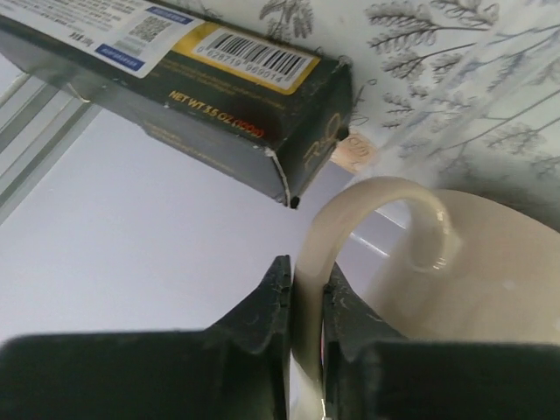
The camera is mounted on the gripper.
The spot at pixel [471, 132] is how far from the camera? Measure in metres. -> approx. 0.123 m
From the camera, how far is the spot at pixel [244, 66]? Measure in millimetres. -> approx. 133 mm
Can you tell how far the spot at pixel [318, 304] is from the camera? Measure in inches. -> approx. 4.4 in
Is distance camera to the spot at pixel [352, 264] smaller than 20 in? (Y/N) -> Y
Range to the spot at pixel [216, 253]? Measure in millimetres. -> approx. 251 mm
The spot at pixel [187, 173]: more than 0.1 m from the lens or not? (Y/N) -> Y
